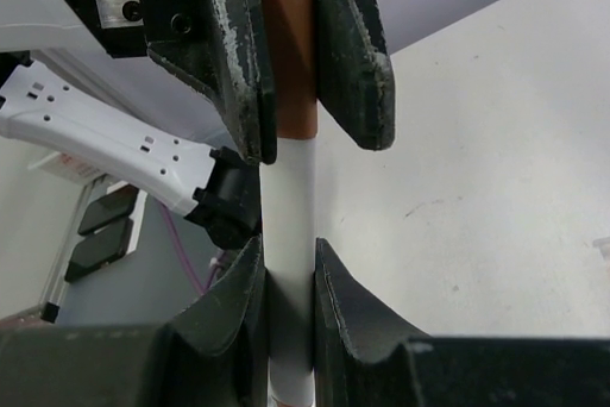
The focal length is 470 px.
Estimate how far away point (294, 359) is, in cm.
11.3
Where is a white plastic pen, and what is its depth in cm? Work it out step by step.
Pixel: (289, 193)
Opposite edges: (262, 195), (314, 195)
Apparent span = 314 - 262 = 52 px
Real span ≈ 1.1 cm
Depth = focal length × real span / apparent span = 470 × 1.1 / 52 = 9.9 cm
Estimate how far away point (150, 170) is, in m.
0.430
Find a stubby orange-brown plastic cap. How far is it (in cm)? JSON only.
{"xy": [289, 50], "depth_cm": 7.9}
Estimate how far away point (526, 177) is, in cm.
43.1
